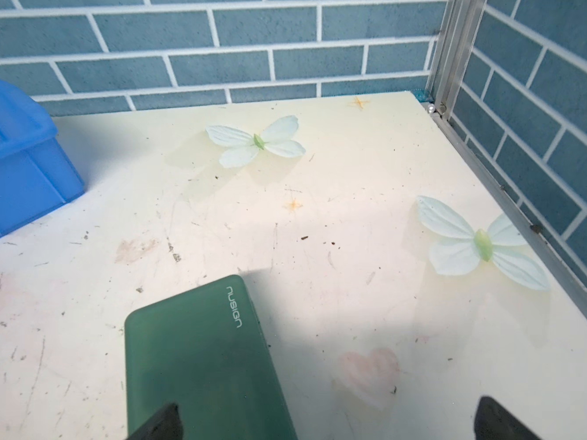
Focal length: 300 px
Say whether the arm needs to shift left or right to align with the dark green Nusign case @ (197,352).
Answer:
Confirmed: left.
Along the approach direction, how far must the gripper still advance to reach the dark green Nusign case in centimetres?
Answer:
Looks like 5.6cm.
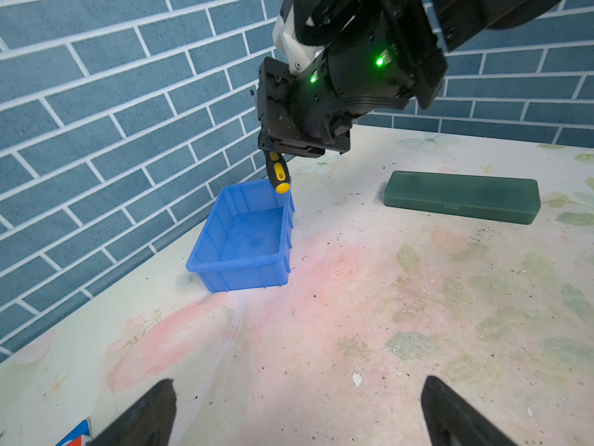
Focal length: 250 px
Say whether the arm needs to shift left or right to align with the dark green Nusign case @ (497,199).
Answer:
Confirmed: right.
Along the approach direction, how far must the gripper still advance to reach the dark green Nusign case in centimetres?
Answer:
Looks like 26.9cm.
